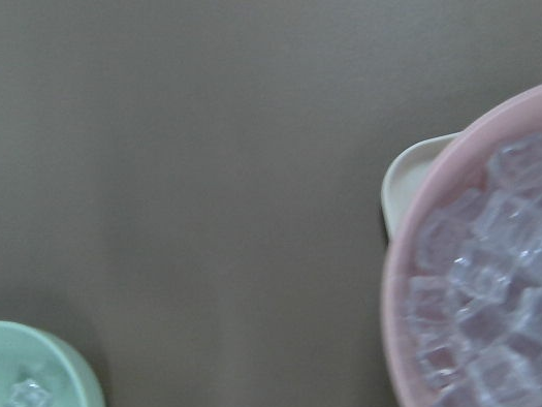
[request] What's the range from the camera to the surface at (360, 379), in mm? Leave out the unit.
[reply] 288
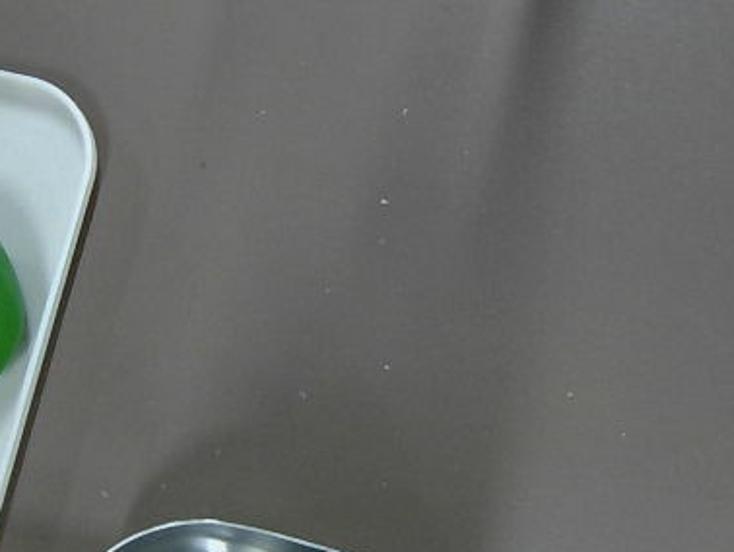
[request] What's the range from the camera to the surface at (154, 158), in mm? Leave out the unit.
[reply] 368
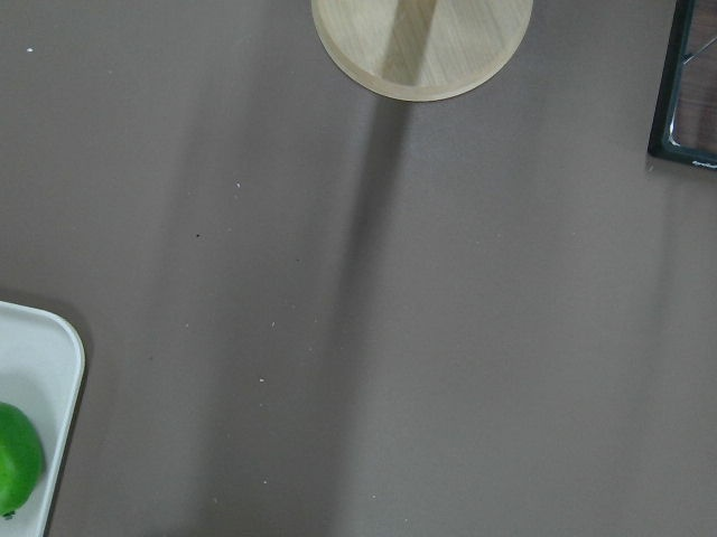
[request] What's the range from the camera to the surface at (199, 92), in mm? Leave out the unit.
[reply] 358
